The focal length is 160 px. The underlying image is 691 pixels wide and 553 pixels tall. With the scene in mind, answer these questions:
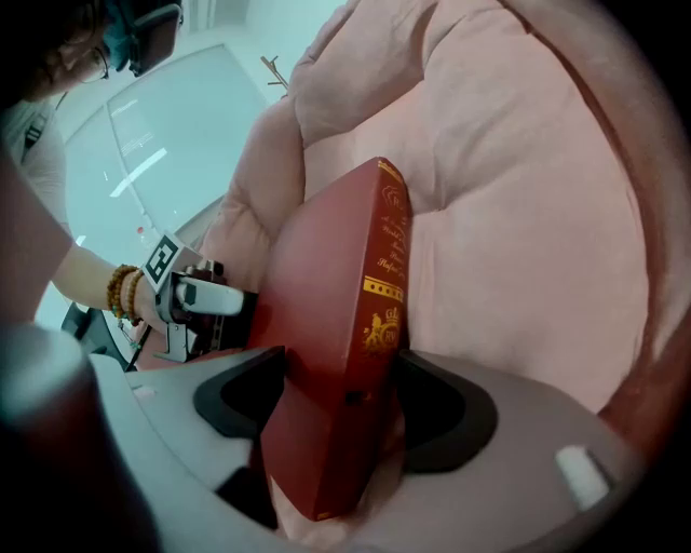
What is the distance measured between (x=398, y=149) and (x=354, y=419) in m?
0.20

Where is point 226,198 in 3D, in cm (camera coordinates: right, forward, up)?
(-24.4, 27.6, 15.7)

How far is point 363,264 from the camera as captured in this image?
0.08 meters

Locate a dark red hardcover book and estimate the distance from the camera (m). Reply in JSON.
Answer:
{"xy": [335, 270], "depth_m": 0.094}

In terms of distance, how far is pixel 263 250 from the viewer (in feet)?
0.89

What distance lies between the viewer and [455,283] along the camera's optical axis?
3.43 inches

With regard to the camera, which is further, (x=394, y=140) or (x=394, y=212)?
(x=394, y=140)

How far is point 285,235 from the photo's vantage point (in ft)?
0.51

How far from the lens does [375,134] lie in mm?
151

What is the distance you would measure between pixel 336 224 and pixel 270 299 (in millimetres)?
86

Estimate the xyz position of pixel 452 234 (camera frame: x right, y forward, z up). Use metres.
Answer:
(0.073, 0.096, 0.026)

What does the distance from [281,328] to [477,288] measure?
0.13 metres

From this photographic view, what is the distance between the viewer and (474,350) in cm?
6.7

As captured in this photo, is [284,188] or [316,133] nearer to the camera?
[316,133]

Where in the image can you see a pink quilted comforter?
[518,215]

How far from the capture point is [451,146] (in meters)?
0.08

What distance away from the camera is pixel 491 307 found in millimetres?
64

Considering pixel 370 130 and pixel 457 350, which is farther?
pixel 370 130

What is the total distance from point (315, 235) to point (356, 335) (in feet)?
0.25
